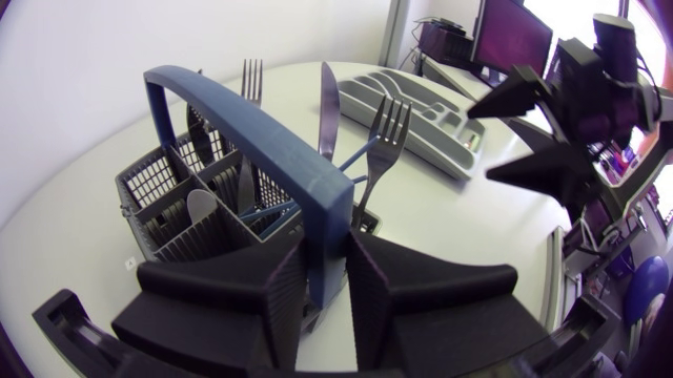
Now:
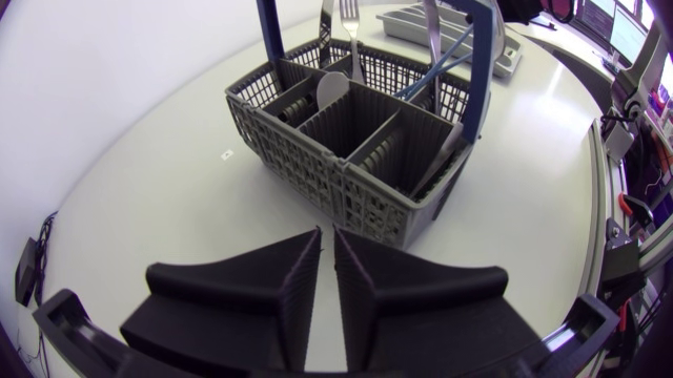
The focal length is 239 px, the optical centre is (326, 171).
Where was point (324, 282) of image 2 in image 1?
out of view
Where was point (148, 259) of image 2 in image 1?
hidden
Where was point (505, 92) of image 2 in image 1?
[459, 203]
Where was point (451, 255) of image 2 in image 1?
out of view
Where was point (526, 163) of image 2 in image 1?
hidden
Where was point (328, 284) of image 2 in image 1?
out of view
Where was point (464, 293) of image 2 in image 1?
on the gripper
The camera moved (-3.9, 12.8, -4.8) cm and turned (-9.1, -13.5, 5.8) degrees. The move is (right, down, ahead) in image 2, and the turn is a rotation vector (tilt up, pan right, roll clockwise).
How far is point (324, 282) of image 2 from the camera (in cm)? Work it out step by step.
Same point in image 1: out of view, so can't triangulate
Depth by eye ≈ 21.0 cm
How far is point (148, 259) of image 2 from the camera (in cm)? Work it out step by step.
Same point in image 1: hidden, so can't triangulate
Depth by eye ≈ 24.1 cm
